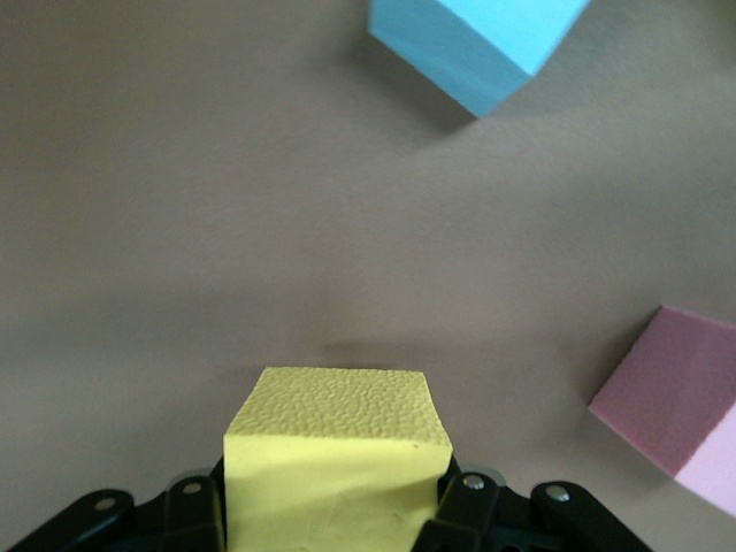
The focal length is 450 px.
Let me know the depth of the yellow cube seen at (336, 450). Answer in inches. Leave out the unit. 4.3
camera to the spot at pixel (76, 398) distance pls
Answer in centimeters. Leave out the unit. 20.6
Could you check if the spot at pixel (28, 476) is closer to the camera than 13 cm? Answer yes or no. No.
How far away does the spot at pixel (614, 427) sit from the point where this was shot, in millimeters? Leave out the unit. 191
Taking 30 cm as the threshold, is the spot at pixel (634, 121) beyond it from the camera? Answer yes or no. No.
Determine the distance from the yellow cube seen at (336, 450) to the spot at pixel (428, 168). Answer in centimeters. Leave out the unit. 12.8
